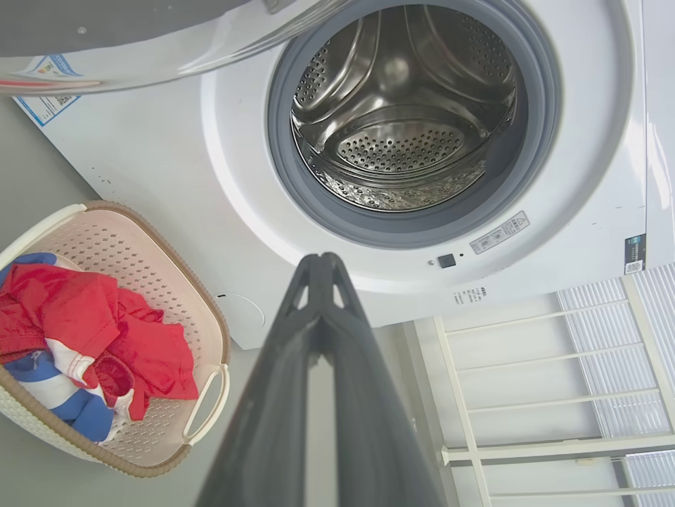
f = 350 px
depth from camera for the spot at (530,398) Answer: 179.1 centimetres
Does the camera see the spot at (76,368) from a shorter distance than the spot at (438,452)? Yes or no? Answer: yes
Tell me the distance from the viewpoint to the spot at (664,390). Answer: 154.4 centimetres
How far apart, point to point, are the spot at (664,390) and the spot at (70,351)? Answer: 217.8 centimetres
